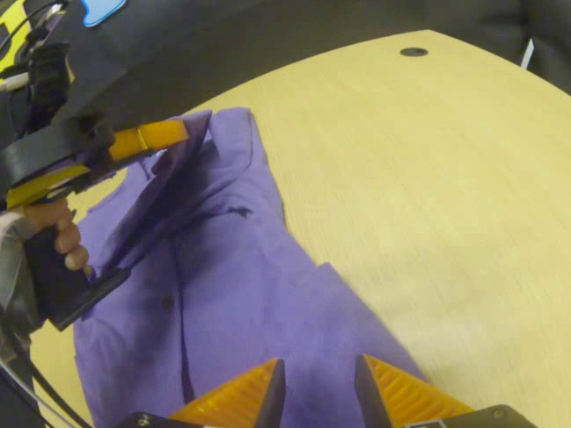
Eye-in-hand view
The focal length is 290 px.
Input: I'm wondering how far the surface at (106, 308) is from the surface at (178, 36). Reply in plain English.
Output: Straight line: 56.6cm.
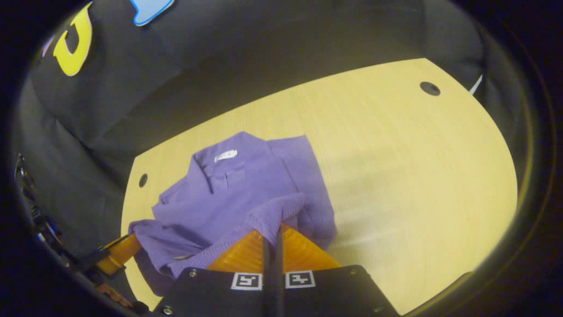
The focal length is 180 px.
Input: I'm wondering how far the surface at (137, 197) is from the surface at (319, 110). Reply in plain English.
Output: Straight line: 59.7cm.
